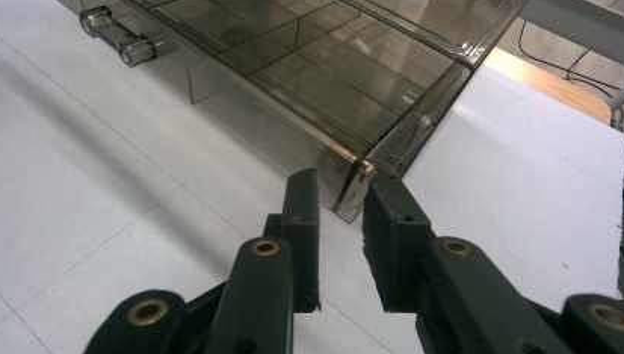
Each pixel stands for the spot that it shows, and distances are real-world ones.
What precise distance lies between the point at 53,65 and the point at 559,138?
40.7 centimetres

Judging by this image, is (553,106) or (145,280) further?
(553,106)

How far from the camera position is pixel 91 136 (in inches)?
8.01

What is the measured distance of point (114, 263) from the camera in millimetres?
162

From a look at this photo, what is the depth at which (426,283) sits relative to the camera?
0.073 meters

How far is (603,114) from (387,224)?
1.372 feet

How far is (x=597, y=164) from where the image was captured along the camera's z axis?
272mm

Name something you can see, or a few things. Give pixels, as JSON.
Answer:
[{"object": "small clear handle", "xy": [115, 37]}, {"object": "box", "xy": [316, 56]}]

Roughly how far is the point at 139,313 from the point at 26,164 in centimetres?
18.9

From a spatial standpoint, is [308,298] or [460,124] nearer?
[308,298]

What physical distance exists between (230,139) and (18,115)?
5.17 inches

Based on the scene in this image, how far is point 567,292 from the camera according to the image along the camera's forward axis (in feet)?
0.641

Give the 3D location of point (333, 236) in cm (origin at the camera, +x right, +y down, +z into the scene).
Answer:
(1.2, 3.5, 19.2)

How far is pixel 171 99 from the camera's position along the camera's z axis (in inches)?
9.20

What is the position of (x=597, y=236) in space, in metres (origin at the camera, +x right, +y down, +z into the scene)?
(0.197, 0.041, 0.225)

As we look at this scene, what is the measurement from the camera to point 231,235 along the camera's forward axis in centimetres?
18.1

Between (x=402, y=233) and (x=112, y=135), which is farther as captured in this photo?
(x=112, y=135)

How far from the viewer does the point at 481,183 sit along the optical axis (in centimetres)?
23.7
